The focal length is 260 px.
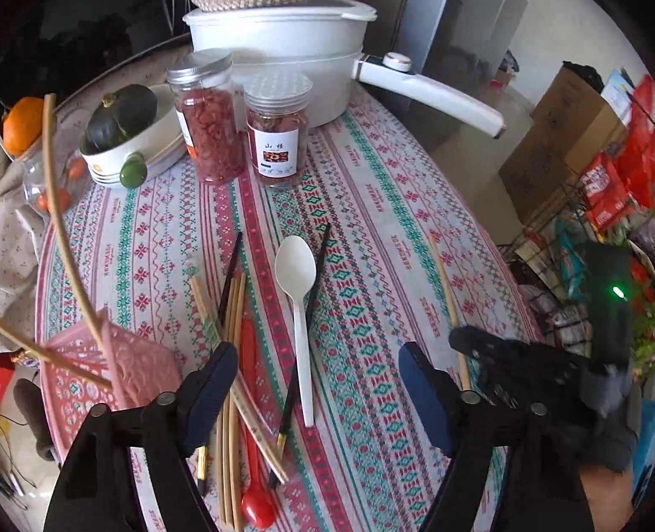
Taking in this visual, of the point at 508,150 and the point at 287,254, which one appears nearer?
the point at 287,254

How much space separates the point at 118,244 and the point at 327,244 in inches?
9.54

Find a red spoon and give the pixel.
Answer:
(254, 490)

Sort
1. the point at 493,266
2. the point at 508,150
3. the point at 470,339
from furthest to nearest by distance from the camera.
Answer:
1. the point at 508,150
2. the point at 493,266
3. the point at 470,339

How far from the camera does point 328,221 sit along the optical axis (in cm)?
27.0

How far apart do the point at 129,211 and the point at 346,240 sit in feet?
0.876

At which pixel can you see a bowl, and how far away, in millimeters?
(131,144), 198 millimeters

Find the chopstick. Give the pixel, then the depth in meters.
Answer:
(444, 279), 0.255 meters

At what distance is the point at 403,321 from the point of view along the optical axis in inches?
9.12

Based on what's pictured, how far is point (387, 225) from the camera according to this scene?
0.277m

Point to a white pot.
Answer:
(285, 43)

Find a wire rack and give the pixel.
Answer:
[581,212]

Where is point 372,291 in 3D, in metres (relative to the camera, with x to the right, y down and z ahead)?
(0.043, 0.024, 0.242)

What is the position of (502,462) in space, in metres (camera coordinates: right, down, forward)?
(0.186, 0.201, 0.164)

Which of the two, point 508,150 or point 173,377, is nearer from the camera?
point 173,377

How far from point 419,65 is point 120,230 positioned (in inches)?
21.54

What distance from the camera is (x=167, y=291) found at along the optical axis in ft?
0.709

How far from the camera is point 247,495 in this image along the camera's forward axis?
143 millimetres

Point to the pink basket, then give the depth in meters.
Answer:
[112,372], 0.101 meters

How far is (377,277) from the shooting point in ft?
0.816

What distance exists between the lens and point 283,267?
0.757ft

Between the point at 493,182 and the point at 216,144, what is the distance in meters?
1.134

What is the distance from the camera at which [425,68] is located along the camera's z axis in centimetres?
36.8
